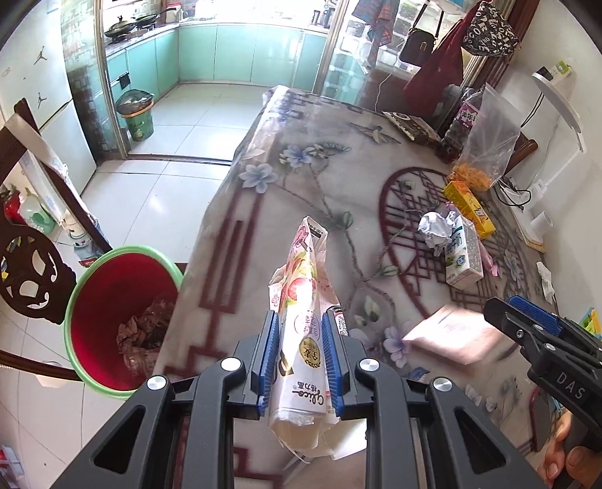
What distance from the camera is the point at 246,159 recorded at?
382 millimetres

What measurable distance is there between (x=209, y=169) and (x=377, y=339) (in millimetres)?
1415

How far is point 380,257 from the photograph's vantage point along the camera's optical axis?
32.8 cm

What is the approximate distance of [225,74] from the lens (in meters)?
2.04

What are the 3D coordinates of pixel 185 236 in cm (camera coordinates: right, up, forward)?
(-56.8, 4.4, 111.3)

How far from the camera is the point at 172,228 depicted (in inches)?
44.24

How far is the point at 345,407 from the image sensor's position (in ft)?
0.20

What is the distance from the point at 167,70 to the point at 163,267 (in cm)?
253.6

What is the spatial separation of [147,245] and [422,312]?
119.9 cm

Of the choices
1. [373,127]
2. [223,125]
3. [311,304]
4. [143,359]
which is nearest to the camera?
[311,304]

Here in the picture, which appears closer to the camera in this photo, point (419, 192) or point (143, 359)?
point (143, 359)

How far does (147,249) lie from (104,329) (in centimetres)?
21.5

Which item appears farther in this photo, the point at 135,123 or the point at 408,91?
the point at 135,123

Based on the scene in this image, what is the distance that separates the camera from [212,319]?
0.24 metres

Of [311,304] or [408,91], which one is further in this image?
[408,91]

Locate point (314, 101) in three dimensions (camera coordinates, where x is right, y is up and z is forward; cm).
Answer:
(3.3, 36.8, 55.2)

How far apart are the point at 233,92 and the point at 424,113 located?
6.134ft

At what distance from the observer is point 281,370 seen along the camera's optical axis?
87 millimetres

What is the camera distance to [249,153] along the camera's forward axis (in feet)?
1.28

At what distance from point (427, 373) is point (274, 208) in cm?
30.3

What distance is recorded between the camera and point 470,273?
11.46 inches

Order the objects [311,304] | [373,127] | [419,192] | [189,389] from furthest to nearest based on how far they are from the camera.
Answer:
[373,127]
[419,192]
[311,304]
[189,389]

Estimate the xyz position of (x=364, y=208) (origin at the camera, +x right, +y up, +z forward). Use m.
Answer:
(0.100, 0.058, 0.374)
